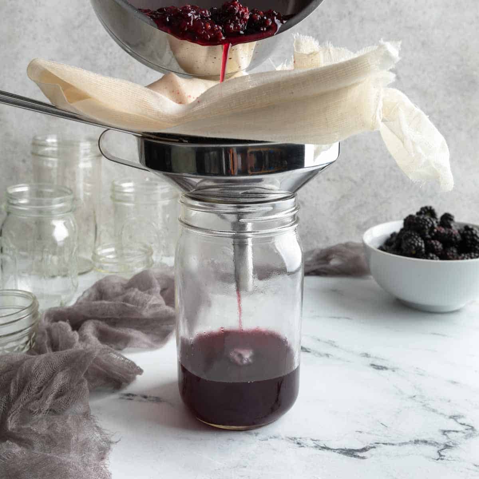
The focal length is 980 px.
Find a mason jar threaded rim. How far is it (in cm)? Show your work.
Pixel: (239, 217)
Opposite edges: (180, 216), (297, 217)
Apparent span = √((297 - 180)² + (217 - 216)²) = 117 px
Physical span ≈ 8.5 cm
Depth = focal length · physical span / apparent span = 980 · 8.5 / 117 = 71.2 cm
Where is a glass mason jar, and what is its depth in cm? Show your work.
Pixel: (238, 309)
Opposite edges: (238, 204), (238, 428)
Apparent span = 428 - 204 = 224 px
Physical span ≈ 16.8 cm
Depth = focal length · physical span / apparent span = 980 · 16.8 / 224 = 73.5 cm
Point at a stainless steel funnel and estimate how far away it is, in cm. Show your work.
Pixel: (231, 174)
Opposite edges: (103, 153), (306, 182)
Apparent span = √((306 - 103)² + (182 - 153)²) = 205 px
Physical span ≈ 14.0 cm
Depth = focal length · physical span / apparent span = 980 · 14.0 / 205 = 66.9 cm
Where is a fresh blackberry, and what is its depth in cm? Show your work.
Pixel: (420, 225)
Opposite edges: (405, 218), (434, 230)
Apparent span = √((434 - 405)² + (230 - 218)²) = 31 px
Physical span ≈ 3.0 cm
Depth = focal length · physical span / apparent span = 980 · 3.0 / 31 = 94.8 cm
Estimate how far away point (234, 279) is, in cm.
73.1
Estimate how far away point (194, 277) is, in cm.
73.6
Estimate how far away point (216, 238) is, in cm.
71.7
